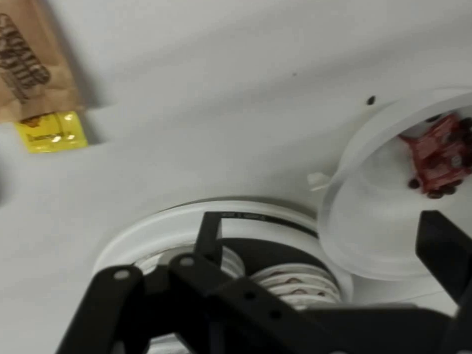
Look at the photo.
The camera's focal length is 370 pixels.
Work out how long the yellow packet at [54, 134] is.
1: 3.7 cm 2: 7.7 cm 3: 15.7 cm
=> 1
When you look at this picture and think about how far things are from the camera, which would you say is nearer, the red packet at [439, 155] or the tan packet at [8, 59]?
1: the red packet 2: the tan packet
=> 2
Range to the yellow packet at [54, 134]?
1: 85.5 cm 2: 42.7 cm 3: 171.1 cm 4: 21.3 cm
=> 4
